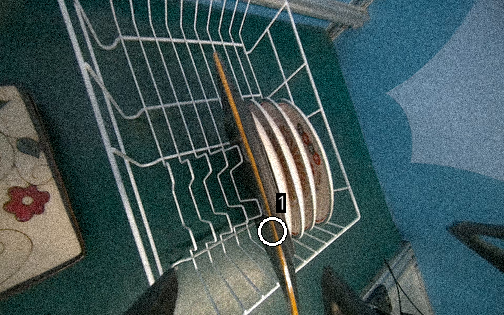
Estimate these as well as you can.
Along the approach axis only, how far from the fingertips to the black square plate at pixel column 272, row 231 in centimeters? 3 cm.
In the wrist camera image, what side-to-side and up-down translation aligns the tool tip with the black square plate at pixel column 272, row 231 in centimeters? 2 cm right, 0 cm up.
